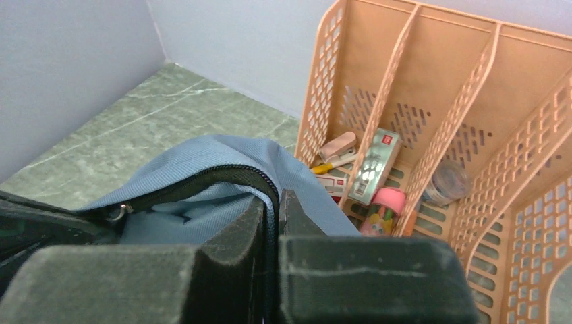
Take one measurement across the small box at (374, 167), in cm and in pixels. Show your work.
Physical size ≈ 11.3 cm
Opposite edges: (359, 203), (391, 131)
Apparent size = √((391 - 359)² + (203 - 131)²) = 79 px
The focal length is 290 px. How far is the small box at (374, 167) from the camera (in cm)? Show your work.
Distance = focal length × physical size / apparent size = 290 × 11.3 / 79 = 41.5 cm
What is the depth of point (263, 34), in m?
0.51
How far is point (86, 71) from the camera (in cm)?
57.5
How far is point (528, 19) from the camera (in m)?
0.30
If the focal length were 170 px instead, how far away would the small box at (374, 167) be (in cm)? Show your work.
Distance = focal length × physical size / apparent size = 170 × 11.3 / 79 = 24.3 cm
